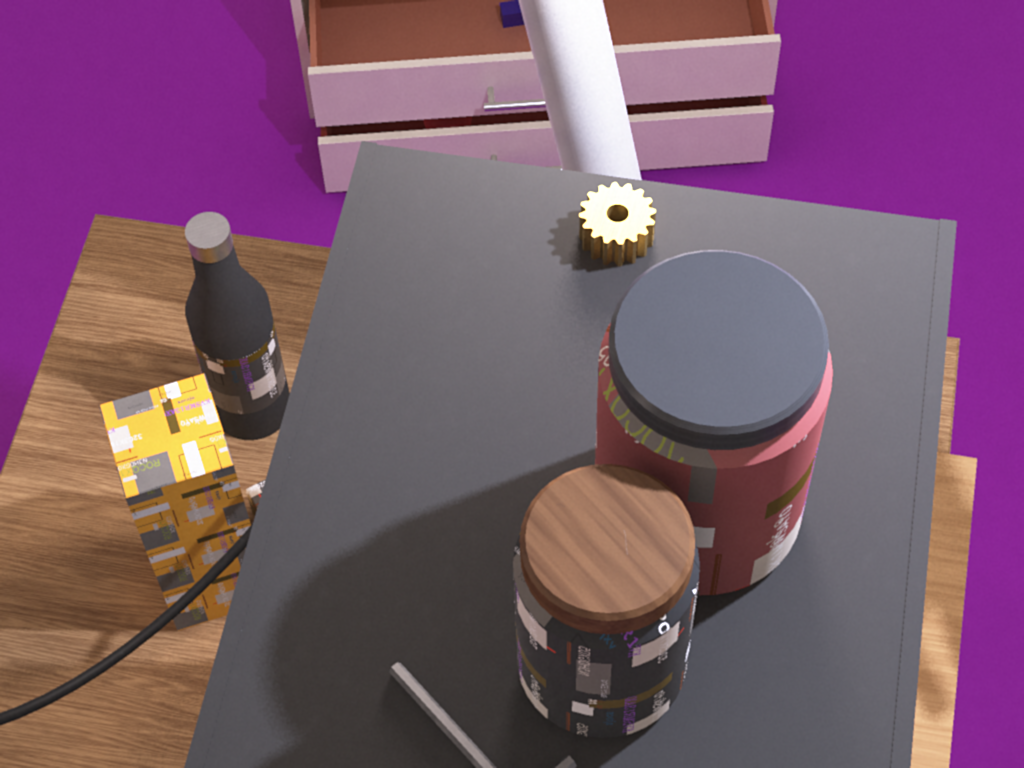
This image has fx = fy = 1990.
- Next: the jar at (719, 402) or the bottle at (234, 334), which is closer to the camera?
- The jar.
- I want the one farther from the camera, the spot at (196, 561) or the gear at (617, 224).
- The spot at (196, 561).
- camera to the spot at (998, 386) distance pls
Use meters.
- About 2.49 meters.
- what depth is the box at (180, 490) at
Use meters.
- About 1.27 meters.
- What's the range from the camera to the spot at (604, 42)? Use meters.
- About 1.14 meters.
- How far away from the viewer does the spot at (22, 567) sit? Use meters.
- About 1.46 meters.
